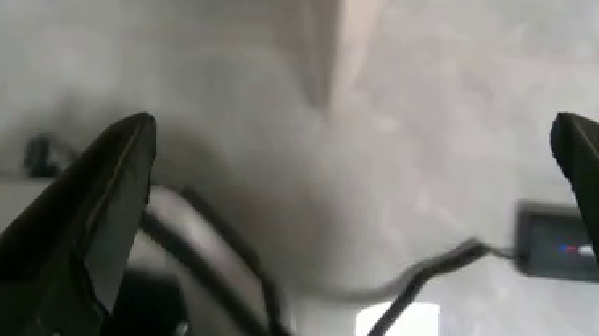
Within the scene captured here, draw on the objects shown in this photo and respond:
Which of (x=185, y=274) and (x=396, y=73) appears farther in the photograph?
(x=396, y=73)

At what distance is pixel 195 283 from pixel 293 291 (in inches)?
9.83

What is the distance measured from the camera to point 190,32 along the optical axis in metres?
0.829

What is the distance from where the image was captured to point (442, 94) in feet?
2.644

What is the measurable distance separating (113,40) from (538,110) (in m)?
0.674

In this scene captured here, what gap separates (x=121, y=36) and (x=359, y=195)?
1.478 ft

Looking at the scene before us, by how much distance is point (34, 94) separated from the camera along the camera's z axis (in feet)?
2.770

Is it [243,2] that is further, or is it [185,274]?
[243,2]

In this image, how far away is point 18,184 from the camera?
0.592m

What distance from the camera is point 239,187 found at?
2.679 ft

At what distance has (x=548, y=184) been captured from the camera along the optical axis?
2.572ft

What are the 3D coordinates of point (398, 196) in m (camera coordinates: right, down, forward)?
(0.150, 0.043, 0.799)

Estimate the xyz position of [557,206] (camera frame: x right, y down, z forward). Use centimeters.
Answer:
(38.9, 5.8, 78.5)

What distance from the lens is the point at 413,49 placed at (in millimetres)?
813

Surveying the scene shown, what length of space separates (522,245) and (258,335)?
1.403ft

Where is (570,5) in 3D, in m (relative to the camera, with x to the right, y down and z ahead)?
(0.432, -0.259, 0.811)

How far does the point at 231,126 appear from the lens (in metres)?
0.820

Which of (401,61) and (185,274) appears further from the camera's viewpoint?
(401,61)

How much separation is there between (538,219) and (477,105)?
19.2cm

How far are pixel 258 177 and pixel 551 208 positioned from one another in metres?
0.444

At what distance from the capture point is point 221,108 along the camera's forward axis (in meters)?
0.822
